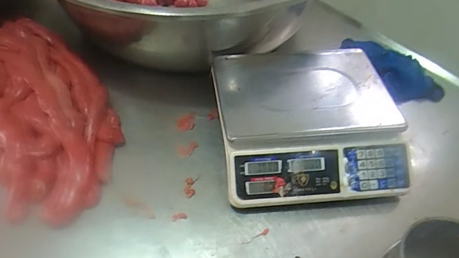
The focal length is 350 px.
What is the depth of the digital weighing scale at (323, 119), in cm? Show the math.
Opposite edges: (220, 125), (407, 125)
Real size: about 36.1 cm
Size in pixels = 407 - 220 = 187 px
Distance = focal length * real size / size in pixels = 350 * 36.1 / 187 = 67.6 cm
